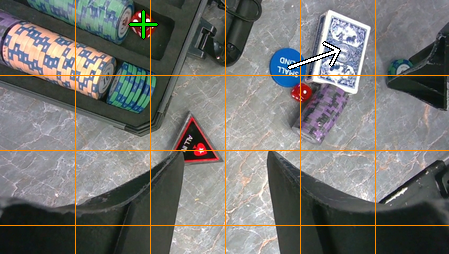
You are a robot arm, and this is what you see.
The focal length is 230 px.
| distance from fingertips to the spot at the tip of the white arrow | 22.5 centimeters. |
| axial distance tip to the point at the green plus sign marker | 12.3 centimeters. |
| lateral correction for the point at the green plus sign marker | Left. |
